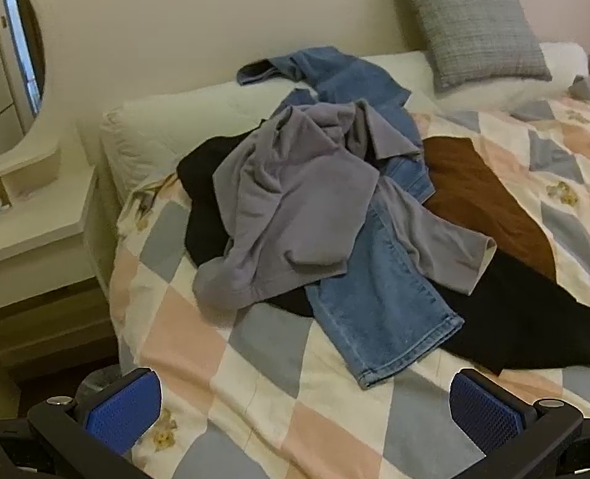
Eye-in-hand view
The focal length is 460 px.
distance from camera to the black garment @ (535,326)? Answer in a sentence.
The depth is 578 millimetres.
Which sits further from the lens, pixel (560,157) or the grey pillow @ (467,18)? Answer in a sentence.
I'd go with the grey pillow @ (467,18).
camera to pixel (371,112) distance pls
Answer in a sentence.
That's 780 millimetres.
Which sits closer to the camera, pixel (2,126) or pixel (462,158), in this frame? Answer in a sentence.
Pixel (462,158) is in front.
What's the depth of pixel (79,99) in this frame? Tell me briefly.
Somewhere near 1065 millimetres.
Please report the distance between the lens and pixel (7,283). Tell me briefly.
Around 888 millimetres.
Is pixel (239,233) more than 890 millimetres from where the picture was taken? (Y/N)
N
